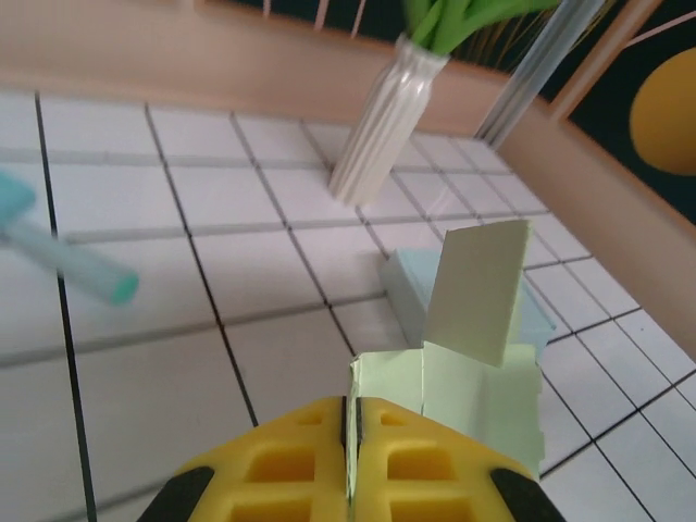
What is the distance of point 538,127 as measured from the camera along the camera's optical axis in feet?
2.596

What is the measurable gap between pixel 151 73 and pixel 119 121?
0.278 feet

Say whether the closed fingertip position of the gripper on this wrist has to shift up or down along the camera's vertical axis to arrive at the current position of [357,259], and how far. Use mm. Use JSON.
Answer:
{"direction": "up", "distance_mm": 38}

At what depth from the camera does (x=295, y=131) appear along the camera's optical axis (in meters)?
0.572

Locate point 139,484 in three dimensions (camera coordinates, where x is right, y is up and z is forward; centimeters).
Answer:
(-11.8, -12.6, 24.3)

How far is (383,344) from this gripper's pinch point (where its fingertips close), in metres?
0.295

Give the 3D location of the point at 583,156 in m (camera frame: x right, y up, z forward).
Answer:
(0.406, 0.184, 0.730)

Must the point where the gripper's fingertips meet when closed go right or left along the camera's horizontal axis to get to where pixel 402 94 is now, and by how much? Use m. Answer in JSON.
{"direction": "right", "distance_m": 0.053}

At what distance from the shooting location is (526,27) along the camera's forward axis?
2.328 ft

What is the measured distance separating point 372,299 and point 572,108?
57.5 centimetres

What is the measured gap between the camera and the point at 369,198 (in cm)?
50.4

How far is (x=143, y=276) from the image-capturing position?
1.098 feet

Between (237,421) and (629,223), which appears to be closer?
(237,421)

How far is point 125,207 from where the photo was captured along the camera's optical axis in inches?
14.72

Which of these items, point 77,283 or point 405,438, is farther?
point 77,283

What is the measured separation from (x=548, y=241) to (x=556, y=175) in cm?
19.2

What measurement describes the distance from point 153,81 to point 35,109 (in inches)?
5.19

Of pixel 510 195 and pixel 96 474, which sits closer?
pixel 96 474

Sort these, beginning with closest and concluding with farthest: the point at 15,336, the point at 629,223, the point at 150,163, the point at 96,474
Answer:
the point at 96,474, the point at 15,336, the point at 150,163, the point at 629,223

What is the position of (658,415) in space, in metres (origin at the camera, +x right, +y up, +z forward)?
(0.342, -0.167, 0.466)

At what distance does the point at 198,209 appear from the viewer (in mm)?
406

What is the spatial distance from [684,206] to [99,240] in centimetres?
74.7

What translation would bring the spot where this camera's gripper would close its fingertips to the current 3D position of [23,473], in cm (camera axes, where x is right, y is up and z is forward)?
(-17.3, -7.7, 13.3)

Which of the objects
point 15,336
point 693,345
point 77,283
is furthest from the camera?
point 693,345

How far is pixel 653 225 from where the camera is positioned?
0.652 meters

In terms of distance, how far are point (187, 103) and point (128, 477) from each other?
0.434 m

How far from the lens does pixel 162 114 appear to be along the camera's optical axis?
48.3cm
